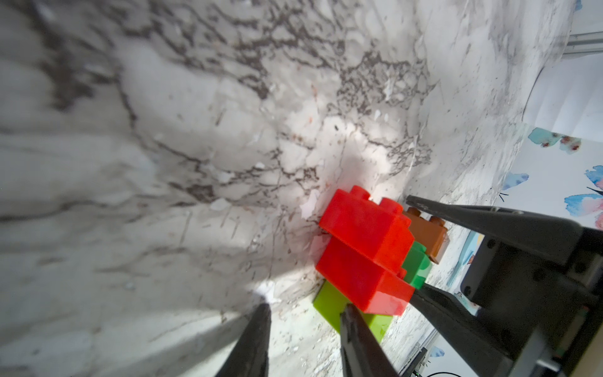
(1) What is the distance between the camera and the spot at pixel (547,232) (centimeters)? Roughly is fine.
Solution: 10 cm
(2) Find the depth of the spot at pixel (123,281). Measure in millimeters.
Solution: 56 mm
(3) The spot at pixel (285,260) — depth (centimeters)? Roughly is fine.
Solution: 9 cm
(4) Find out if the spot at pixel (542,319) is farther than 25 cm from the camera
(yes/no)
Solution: no
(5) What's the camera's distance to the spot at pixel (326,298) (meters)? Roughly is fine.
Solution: 0.11 m
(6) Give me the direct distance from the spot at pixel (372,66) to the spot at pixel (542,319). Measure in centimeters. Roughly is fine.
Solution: 14 cm
